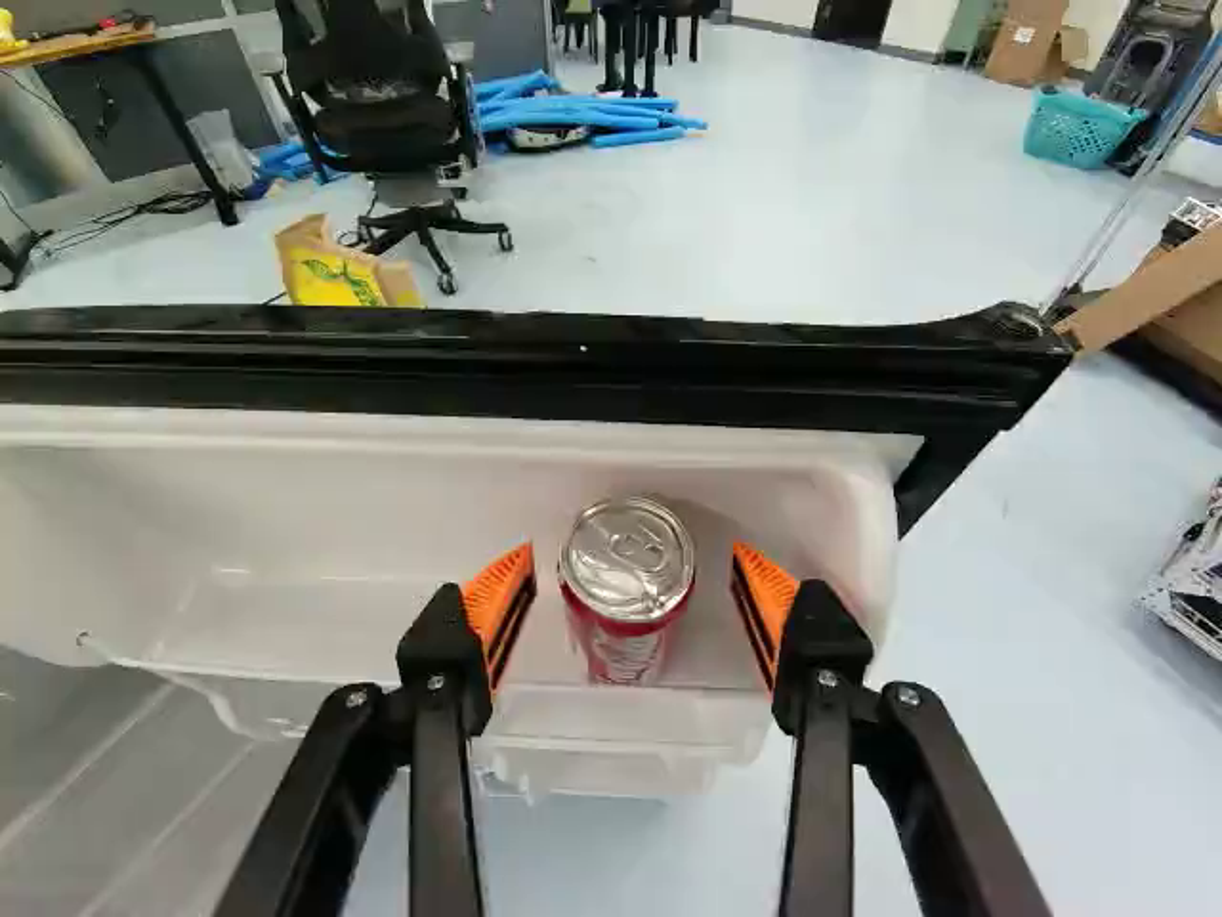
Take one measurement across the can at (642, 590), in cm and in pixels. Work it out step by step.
Real size ~ 4.8 cm
Opposite edges: (562, 590), (690, 590)
Apparent size = 690 - 562 = 128 px
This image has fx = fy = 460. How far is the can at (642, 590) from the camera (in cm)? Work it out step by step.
Depth = focal length * real size / apparent size = 460 * 4.8 / 128 = 17.2 cm
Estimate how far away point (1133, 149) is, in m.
2.686
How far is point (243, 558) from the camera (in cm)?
26.0
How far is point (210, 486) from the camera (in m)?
0.213
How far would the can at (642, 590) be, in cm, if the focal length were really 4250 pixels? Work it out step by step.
Depth = focal length * real size / apparent size = 4250 * 4.8 / 128 = 159.4 cm
